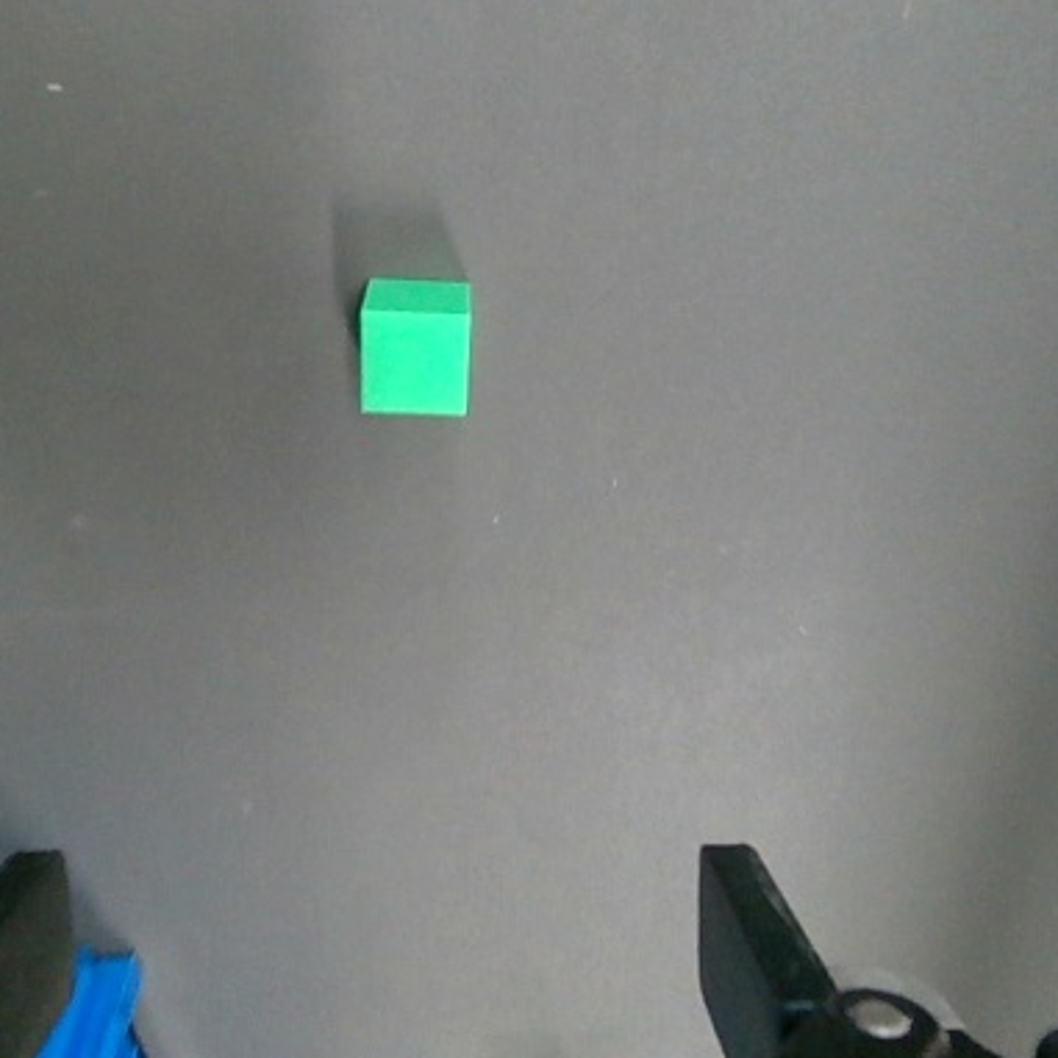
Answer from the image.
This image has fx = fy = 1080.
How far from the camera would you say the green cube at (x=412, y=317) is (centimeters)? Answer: Around 33.9 centimeters.
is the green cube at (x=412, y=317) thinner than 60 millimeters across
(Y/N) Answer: Y.
